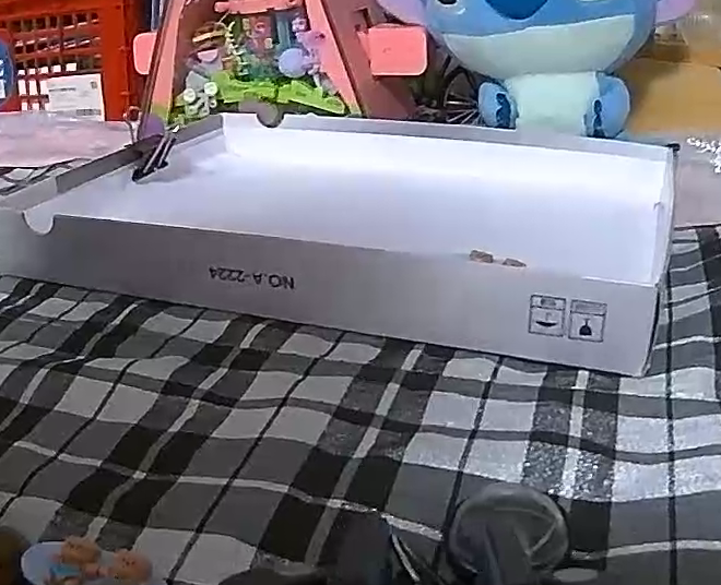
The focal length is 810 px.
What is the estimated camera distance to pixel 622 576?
0.612 feet

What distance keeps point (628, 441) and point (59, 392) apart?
0.193 m

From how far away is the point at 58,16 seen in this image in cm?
66.0

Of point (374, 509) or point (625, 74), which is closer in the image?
point (374, 509)

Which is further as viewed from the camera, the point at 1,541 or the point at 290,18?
the point at 290,18

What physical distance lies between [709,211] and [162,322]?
0.310m

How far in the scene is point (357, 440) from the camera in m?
0.242

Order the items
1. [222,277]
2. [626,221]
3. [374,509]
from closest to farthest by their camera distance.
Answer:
[374,509] → [222,277] → [626,221]

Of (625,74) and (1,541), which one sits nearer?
(1,541)

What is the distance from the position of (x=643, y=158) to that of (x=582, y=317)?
0.226 metres

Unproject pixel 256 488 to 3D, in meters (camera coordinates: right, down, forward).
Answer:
(-0.029, 0.054, 0.219)

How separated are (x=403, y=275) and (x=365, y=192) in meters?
0.175

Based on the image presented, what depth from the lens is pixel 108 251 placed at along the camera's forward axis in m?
0.340

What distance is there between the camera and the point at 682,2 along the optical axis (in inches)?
19.04

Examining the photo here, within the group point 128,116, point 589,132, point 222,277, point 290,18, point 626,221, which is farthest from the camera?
point 128,116

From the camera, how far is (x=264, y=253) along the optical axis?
12.24 inches

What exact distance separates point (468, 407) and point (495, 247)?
0.143m

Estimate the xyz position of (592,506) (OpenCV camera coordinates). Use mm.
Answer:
(64, 60, 216)

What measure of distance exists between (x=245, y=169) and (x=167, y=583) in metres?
0.348

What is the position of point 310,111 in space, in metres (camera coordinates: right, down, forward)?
(-0.035, -0.122, 0.543)

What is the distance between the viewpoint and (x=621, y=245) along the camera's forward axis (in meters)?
0.389

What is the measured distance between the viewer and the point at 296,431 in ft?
0.805

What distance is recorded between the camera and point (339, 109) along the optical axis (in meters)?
0.534
